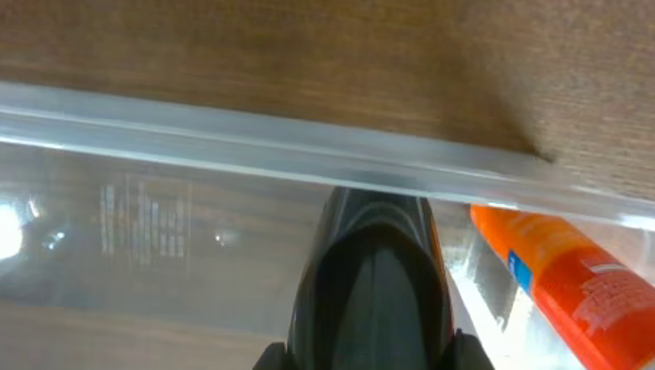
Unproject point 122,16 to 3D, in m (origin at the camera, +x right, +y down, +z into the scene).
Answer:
(-0.086, -0.070, 0.203)

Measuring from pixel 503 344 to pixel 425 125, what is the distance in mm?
125

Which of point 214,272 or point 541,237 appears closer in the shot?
point 541,237

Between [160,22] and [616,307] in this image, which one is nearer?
[616,307]

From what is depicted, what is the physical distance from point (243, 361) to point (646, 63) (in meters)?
0.239

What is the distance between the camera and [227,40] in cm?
20.4

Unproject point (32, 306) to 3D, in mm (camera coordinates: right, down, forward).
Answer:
(-152, 63, 247)

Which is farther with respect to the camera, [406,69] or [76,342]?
[76,342]

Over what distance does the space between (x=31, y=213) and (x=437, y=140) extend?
195 mm

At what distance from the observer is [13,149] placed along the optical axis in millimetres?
221

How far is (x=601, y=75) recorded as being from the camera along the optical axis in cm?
20.1

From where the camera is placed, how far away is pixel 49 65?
8.27 inches

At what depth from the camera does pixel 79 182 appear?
8.86 inches

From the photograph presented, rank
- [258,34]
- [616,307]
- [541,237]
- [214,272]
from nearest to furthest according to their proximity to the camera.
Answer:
[616,307] < [541,237] < [258,34] < [214,272]

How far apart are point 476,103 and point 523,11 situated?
1.63 inches

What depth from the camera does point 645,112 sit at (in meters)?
0.205

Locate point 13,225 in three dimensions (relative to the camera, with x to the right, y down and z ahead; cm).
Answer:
(-15.2, 2.0, 23.3)

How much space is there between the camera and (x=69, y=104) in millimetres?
209

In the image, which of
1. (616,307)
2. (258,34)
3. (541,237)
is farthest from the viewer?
(258,34)

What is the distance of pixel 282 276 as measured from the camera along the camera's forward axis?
0.776 ft

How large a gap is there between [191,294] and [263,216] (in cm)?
5.7

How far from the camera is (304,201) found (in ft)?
0.735

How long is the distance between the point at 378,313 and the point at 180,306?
18.2 cm
